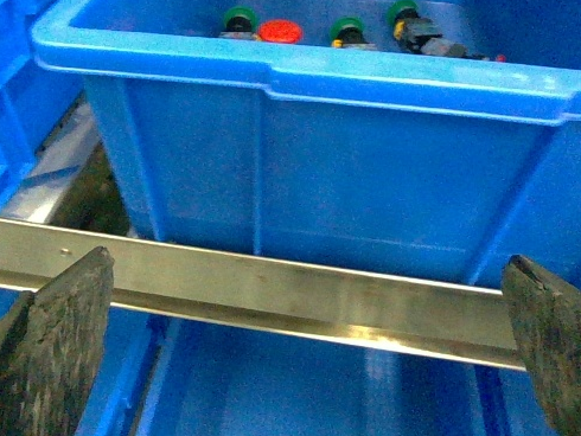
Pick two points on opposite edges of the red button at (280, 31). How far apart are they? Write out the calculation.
Physical size ~ 4.9 cm
Endpoints: (257, 31), (301, 31)
Size in the image = 301 - 257 = 44 px
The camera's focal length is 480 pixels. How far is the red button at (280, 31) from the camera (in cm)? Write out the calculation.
Depth = focal length * physical size / size in the image = 480 * 4.9 / 44 = 53.5 cm
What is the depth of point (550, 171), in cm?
21.7
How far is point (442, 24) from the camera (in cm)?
57.9
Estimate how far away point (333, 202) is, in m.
0.262
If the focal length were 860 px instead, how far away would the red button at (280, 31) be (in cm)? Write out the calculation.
Depth = focal length * physical size / size in the image = 860 * 4.9 / 44 = 95.8 cm
